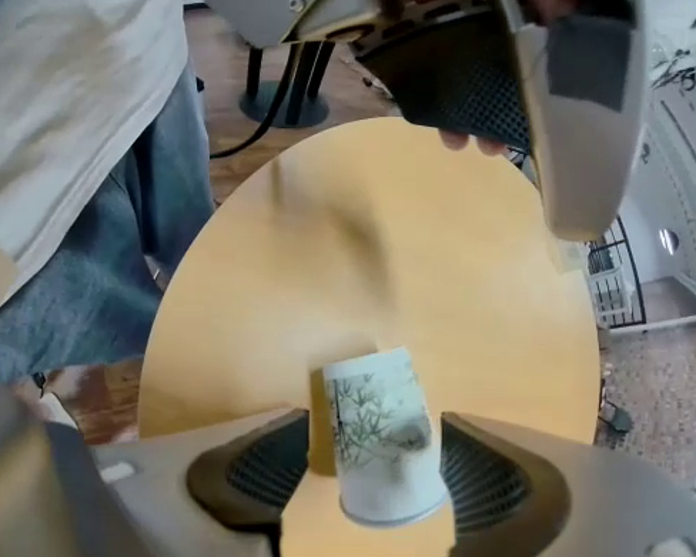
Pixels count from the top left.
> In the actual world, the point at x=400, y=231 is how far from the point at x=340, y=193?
6.8 cm
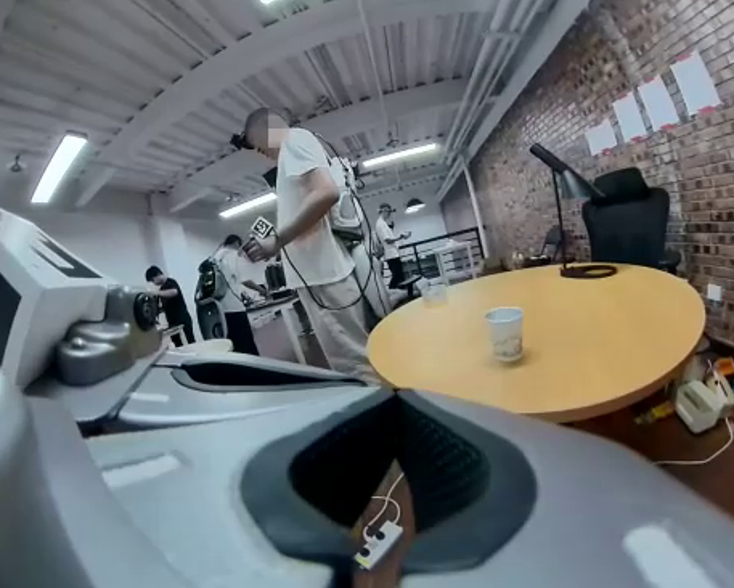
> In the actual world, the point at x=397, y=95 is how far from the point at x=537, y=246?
283.9 cm
